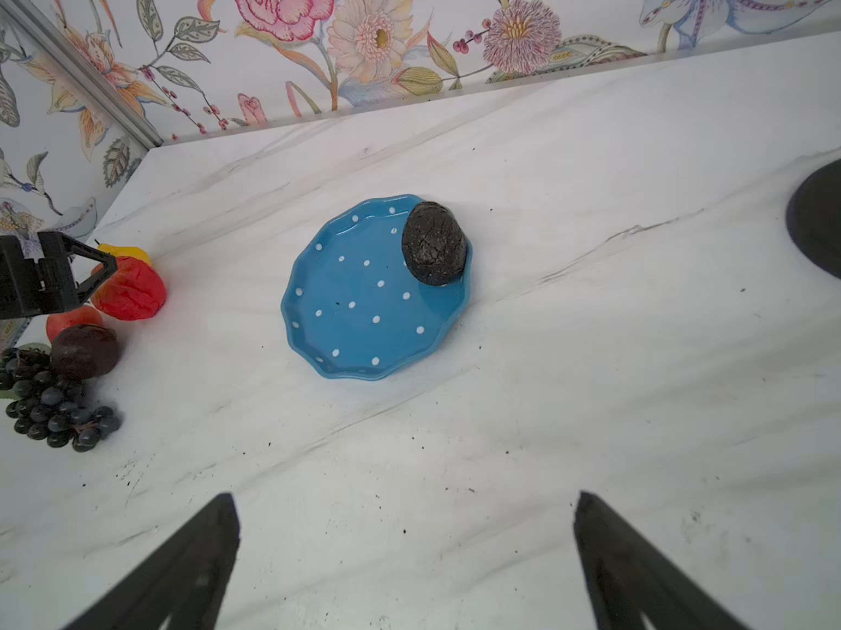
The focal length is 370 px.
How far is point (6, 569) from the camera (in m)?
0.367
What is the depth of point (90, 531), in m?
0.355
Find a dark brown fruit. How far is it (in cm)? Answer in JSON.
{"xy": [433, 237], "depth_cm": 30.3}
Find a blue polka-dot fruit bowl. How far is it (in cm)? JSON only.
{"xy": [368, 321], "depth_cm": 35.1}
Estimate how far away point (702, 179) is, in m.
0.320
